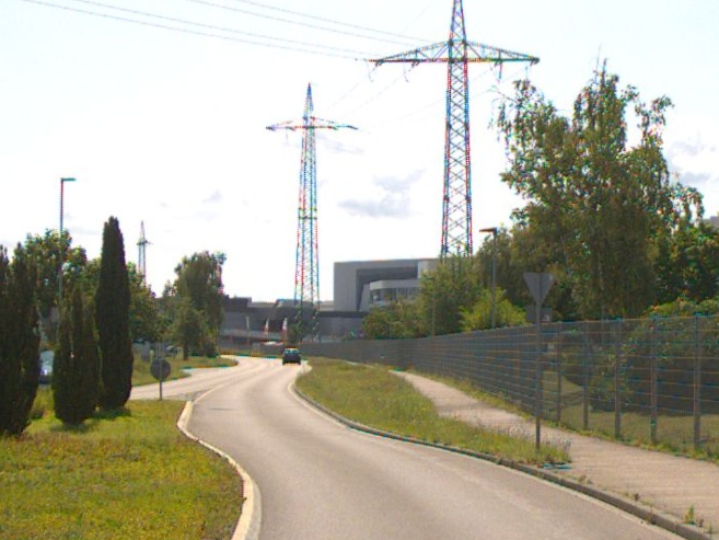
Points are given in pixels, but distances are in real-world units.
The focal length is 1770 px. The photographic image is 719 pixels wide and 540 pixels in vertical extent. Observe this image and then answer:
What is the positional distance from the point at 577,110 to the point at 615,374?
17.1 m

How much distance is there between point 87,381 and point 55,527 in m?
18.9

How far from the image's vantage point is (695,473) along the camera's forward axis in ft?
75.1

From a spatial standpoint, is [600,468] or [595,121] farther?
[595,121]

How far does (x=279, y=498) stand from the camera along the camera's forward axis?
1995 centimetres

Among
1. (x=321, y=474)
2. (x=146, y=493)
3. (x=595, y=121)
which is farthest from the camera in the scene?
(x=595, y=121)

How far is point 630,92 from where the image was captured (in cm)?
5012

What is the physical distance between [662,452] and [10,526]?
1514cm

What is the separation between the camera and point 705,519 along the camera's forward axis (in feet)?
54.5

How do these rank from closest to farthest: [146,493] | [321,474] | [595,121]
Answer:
[146,493], [321,474], [595,121]

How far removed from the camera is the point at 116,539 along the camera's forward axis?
1439 cm

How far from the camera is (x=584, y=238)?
48665 mm

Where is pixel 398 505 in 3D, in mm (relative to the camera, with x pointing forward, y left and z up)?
(19435, -435, -2468)

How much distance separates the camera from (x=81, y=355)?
33612mm

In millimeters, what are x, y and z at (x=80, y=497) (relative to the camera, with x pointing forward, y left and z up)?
(18354, 2842, -2225)

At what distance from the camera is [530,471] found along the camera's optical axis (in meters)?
24.9

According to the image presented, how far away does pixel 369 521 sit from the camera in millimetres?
17466

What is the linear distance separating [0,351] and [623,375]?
11159mm

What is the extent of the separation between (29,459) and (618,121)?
92.4 feet

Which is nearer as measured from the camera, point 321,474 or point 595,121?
point 321,474

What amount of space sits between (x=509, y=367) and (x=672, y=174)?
7.87 m

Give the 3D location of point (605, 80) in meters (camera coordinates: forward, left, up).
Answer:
(47.37, -6.60, 4.86)
